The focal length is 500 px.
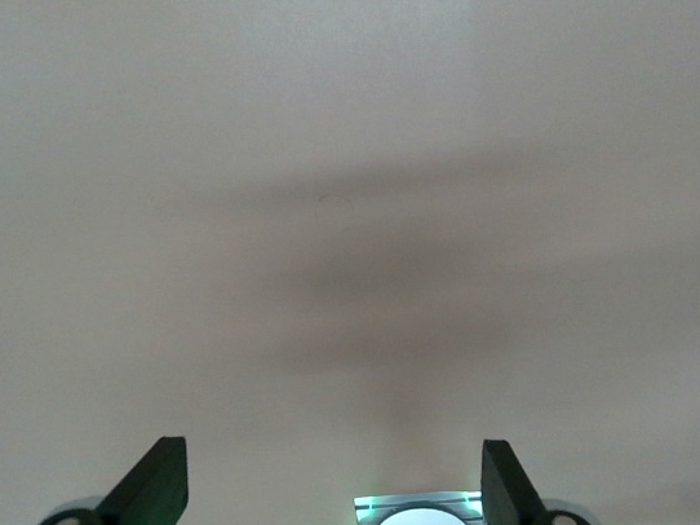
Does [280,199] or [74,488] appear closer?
[280,199]

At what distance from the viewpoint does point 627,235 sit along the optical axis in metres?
0.53

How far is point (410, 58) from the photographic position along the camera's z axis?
475 millimetres

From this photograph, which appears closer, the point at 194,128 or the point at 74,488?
the point at 194,128

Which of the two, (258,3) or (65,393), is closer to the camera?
(258,3)

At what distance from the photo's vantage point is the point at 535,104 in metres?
0.48

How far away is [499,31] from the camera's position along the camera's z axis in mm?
462

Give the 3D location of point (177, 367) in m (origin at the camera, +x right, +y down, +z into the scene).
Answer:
(-0.211, 0.129, 0.619)

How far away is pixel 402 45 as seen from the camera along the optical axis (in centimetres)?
47.1

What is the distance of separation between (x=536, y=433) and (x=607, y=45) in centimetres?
45.6

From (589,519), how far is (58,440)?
0.73m

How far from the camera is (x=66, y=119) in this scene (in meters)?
0.51

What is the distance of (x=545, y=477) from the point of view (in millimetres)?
655

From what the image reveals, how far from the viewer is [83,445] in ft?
2.21

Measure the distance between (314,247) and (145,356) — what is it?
0.837 feet

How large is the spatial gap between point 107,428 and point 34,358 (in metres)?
0.13

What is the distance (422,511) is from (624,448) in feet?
0.91

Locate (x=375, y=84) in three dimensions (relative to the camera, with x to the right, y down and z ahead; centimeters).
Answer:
(2.5, -17.3, 48.6)

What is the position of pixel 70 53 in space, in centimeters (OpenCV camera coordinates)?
(-27.1, -20.2, 49.0)

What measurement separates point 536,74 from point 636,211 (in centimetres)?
18.2

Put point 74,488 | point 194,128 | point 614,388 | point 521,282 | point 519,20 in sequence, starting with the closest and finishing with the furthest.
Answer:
point 519,20, point 194,128, point 521,282, point 614,388, point 74,488

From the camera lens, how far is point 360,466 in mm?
663

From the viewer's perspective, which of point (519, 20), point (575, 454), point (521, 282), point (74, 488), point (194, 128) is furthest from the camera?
point (74, 488)
